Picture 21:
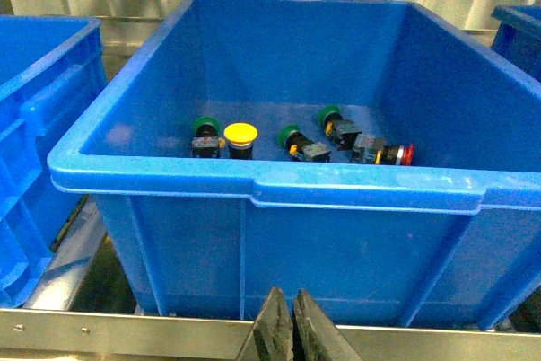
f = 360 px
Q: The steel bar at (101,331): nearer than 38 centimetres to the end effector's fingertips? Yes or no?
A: Yes
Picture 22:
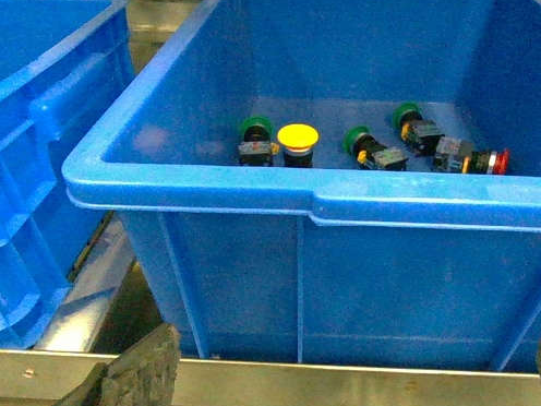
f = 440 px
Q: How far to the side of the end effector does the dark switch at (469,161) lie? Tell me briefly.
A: 16.2 centimetres right, more or less.
